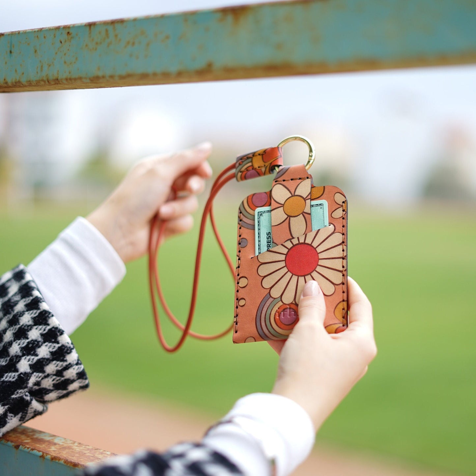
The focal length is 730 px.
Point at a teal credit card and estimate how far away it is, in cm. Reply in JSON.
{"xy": [266, 223], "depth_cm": 51.6}
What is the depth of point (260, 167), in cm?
53.2
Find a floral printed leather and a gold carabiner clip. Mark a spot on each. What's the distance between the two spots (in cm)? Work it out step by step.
Floral printed leather: pixel (290, 259), depth ~ 49.1 cm
Gold carabiner clip: pixel (305, 142), depth ~ 53.2 cm
Offset in the image plane ~ 8.5 cm
Depth offset = 53.2 - 49.1 = 4.1 cm
Total distance = sqrt(offset in the image plane**2 + depth offset**2) = sqrt(8.5**2 + 4.1**2) = 9.4 cm
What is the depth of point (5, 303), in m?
0.523
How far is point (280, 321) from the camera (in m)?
0.483
